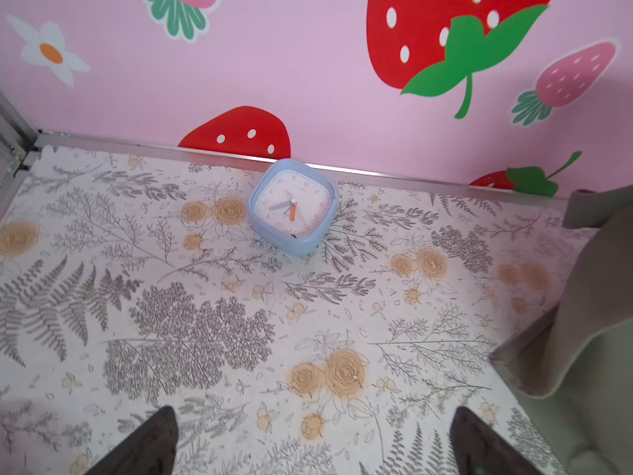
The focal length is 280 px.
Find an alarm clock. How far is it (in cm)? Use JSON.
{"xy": [293, 205], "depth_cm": 31.5}
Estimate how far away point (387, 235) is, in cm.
35.8
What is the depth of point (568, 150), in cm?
38.2
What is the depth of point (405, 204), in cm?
38.4
